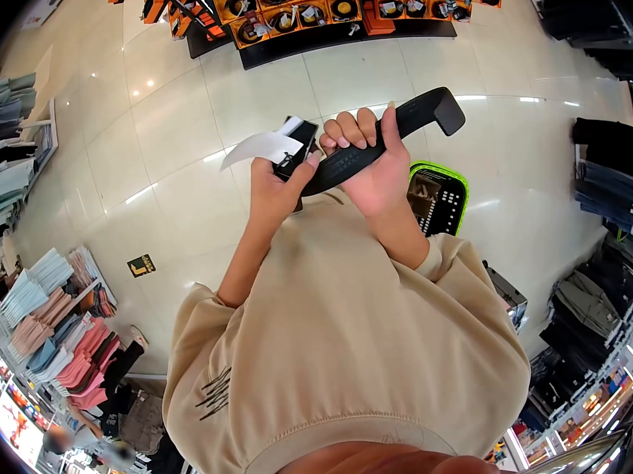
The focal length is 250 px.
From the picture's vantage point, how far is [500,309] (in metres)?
0.242

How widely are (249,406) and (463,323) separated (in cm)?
23.6

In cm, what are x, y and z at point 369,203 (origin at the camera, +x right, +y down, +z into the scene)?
(6.3, -4.1, 29.0)

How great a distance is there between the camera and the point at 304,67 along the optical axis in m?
1.149

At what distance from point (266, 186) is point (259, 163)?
30 millimetres

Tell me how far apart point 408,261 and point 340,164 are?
179mm

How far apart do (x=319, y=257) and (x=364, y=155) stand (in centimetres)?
15.5

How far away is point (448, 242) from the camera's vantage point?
38.5 centimetres

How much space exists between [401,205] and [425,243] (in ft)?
0.340

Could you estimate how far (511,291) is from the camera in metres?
1.267

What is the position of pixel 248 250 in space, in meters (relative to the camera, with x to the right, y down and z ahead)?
(-0.090, 0.018, 0.317)

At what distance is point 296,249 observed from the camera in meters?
0.376

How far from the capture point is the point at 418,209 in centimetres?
139.9

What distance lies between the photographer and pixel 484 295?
0.874ft

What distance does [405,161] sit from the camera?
26.0 centimetres

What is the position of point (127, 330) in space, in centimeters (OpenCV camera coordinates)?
(-198.5, 96.2, 185.4)

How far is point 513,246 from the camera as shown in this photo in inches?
72.43
